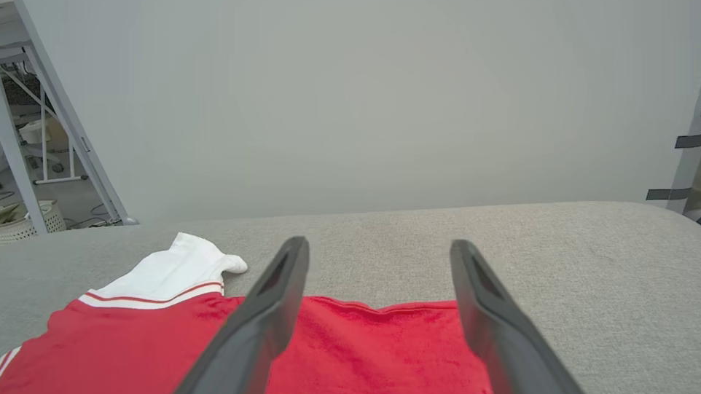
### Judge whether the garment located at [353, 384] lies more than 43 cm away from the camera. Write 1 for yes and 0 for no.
0

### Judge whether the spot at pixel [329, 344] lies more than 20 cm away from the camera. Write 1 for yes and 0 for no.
1

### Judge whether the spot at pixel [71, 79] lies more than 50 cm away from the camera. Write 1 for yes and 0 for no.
1

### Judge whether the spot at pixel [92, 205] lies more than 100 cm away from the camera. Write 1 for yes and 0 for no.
1

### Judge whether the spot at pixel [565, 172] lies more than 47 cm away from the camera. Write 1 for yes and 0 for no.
1

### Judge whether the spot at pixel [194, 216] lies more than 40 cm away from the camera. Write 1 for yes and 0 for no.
1

